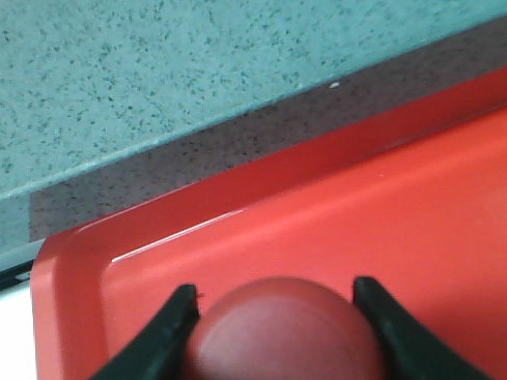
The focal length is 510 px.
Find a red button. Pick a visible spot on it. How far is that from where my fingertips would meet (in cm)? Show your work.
Where the fingertips would meet: pixel (284, 321), depth ≈ 11.7 cm
Red button: pixel (285, 359), depth ≈ 8.2 cm
Forward = object depth - fingertip depth = 8.2 - 11.7 = -3.5 cm
Right of the fingertips ≈ -0.1 cm
Down from the fingertips ≈ -0.3 cm
Distance = √(forward² + right² + down²) = √((-3.5)² + (-0.1)² + (-0.3)²) = 3.5 cm
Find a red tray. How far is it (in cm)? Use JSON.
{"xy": [482, 213], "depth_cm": 26.4}
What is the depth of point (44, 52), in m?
0.251
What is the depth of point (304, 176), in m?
0.282
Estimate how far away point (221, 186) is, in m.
0.270
